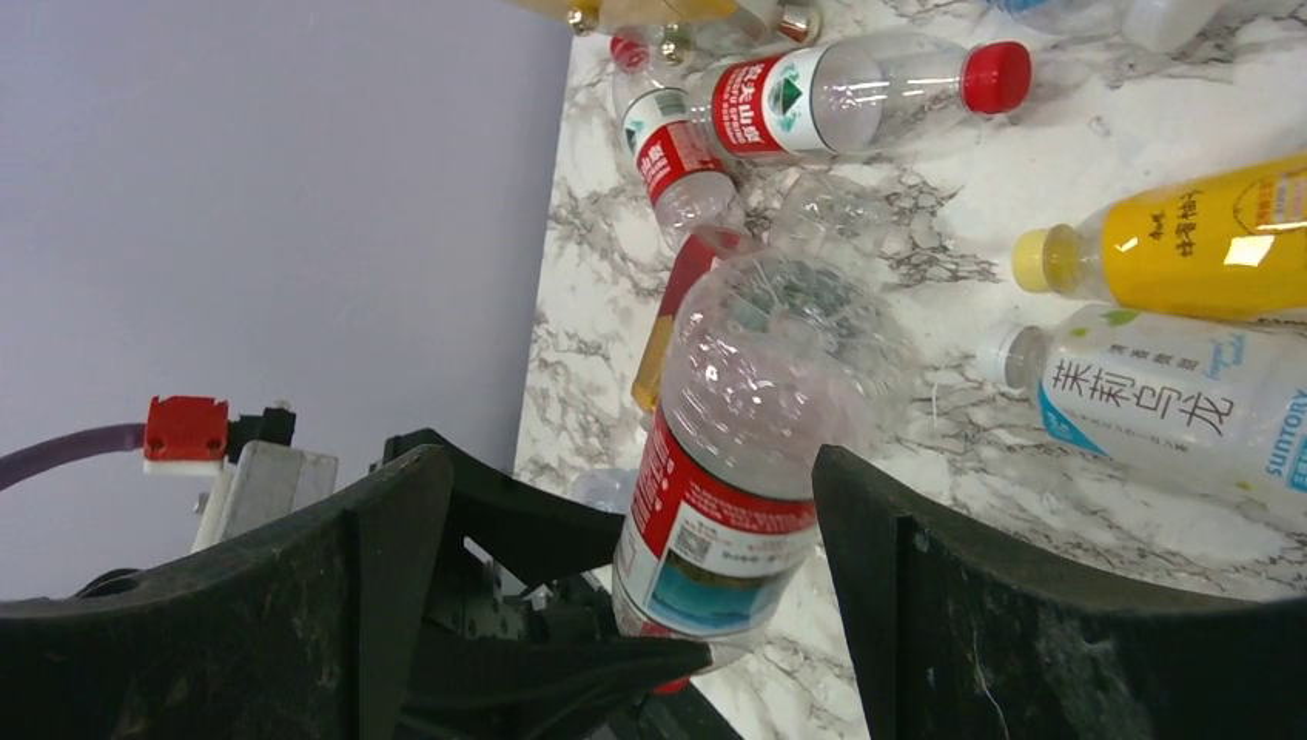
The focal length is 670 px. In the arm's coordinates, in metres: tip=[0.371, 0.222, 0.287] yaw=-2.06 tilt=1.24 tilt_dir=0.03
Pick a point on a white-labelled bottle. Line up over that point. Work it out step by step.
White-labelled bottle: at (1179, 393)
Where the gripper would land: (742, 452)
Error right in the image ≈ 0.041 m
Error up in the image ≈ 0.017 m
Image right, in the arm's axes = (cos(yaw), sin(yaw)) = (cos(-2.06), sin(-2.06)) = (-0.470, -0.883)
Image up, in the arm's axes = (-sin(yaw), cos(yaw)) = (0.883, -0.470)
Move = error right × image right + error up × image up = 0.041 × (-0.470, -0.883) + 0.017 × (0.883, -0.470) = (-0.004, -0.044) m
Target = tip + move = (0.371, 0.222) + (-0.004, -0.044) = (0.367, 0.178) m
Length of the move = √((-0.004)² + (-0.044)²) = 0.044 m
Lined up to begin with (within 0.02 m)? 0.044 ≥ 0.02, so no
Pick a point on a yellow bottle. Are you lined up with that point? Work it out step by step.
Yellow bottle: at (1218, 247)
Where the gripper would land: (742, 452)
Error right in the image ≈ 0.053 m
Error up in the image ≈ 0.069 m
Image right, in the arm's axes = (cos(yaw), sin(yaw)) = (cos(-2.06), sin(-2.06)) = (-0.470, -0.883)
Image up, in the arm's axes = (-sin(yaw), cos(yaw)) = (0.883, -0.470)
Move = error right × image right + error up × image up = 0.053 × (-0.470, -0.883) + 0.069 × (0.883, -0.470) = (0.036, -0.079) m
Target = tip + move = (0.371, 0.222) + (0.036, -0.079) = (0.407, 0.143) m
Length of the move = √(0.036² + (-0.079)²) = 0.087 m
Lined up (within 0.02 m)? 0.087 ≥ 0.02, so no
